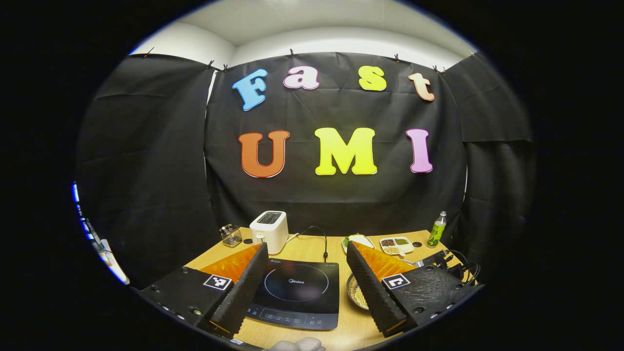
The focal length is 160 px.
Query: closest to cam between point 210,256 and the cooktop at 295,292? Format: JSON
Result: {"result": "cooktop at 295,292"}
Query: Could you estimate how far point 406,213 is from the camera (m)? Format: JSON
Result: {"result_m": 0.767}
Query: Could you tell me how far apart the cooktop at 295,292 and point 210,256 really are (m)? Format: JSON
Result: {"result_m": 0.414}
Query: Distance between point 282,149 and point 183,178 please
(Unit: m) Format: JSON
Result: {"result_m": 0.599}
